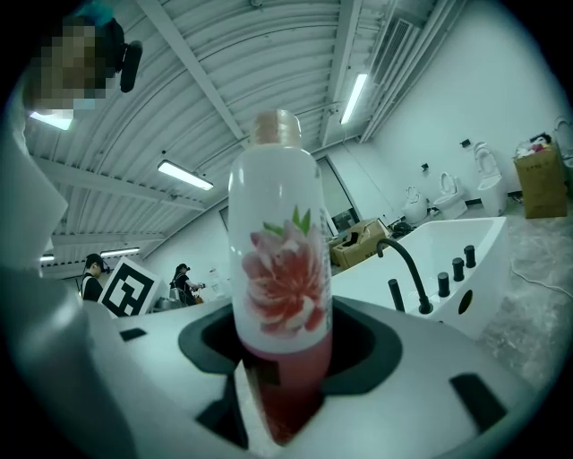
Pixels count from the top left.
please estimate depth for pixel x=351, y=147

I'd estimate 3.48 m.

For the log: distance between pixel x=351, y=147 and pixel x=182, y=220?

approx 5.65 m

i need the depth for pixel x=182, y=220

It's roughly 3.61 m from the lens.

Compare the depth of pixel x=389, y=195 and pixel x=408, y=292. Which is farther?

Pixel x=389, y=195, it's more distant.

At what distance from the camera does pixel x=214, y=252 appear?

3.68 m or so.

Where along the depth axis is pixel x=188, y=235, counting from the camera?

Looks like 3.76 m.

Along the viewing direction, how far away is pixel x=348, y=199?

Roughly 3.65 m from the viewpoint.

